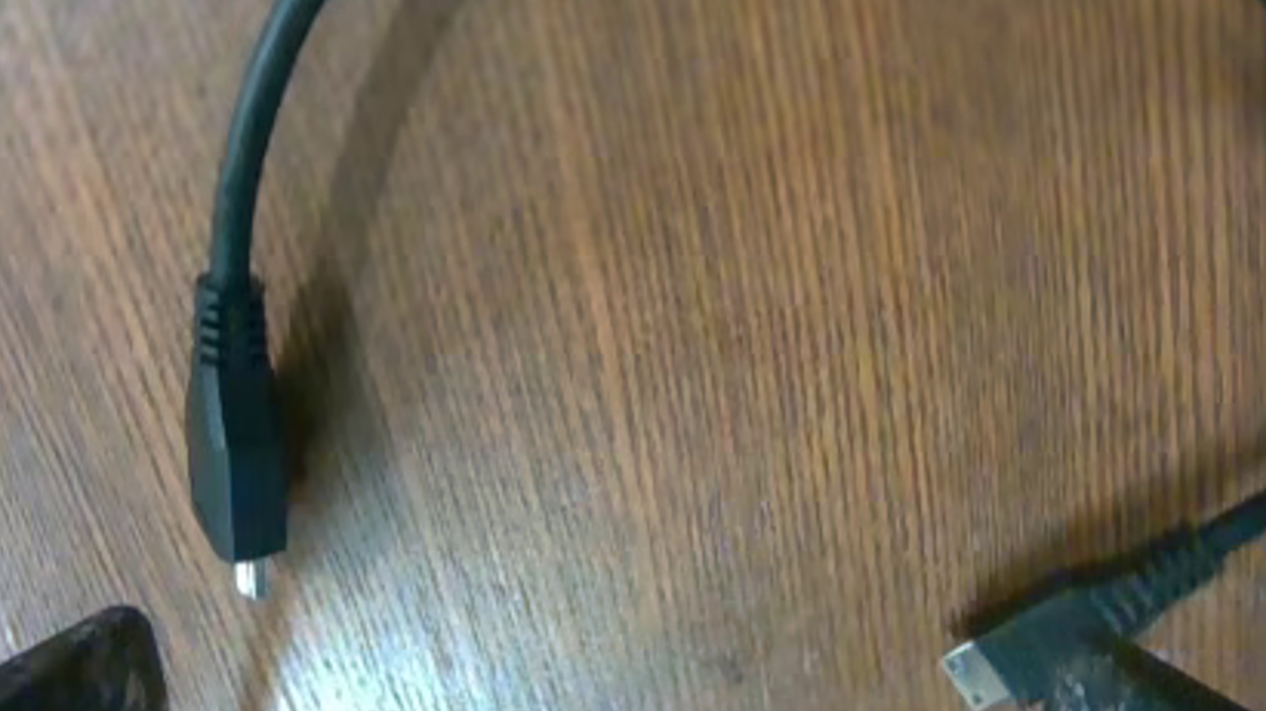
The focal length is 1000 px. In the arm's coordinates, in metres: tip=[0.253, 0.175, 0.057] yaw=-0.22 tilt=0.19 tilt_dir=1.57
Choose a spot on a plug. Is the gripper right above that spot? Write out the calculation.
Plug: at (235, 438)
Going straight down, the gripper lands at: (639, 415)
Offset right in the image ≈ -0.060 m
Offset up in the image ≈ 0.000 m
Image right, in the arm's axes = (cos(yaw), sin(yaw)) = (cos(-0.22), sin(-0.22)) = (0.976, -0.218)
Image up, in the arm's axes = (-sin(yaw), cos(yaw)) = (0.218, 0.976)
Move = offset right * image right + offset up * image up = -0.060 * (0.976, -0.218) + 0.000 * (0.218, 0.976) = (-0.059, 0.013) m
Goal = tip + move = (0.253, 0.175) + (-0.059, 0.013) = (0.194, 0.188) m
Length of the move = sqrt((-0.059)^2 + 0.013^2) = 0.060 m
Lined up (within 0.02 m)? 0.060 >= 0.02, so no
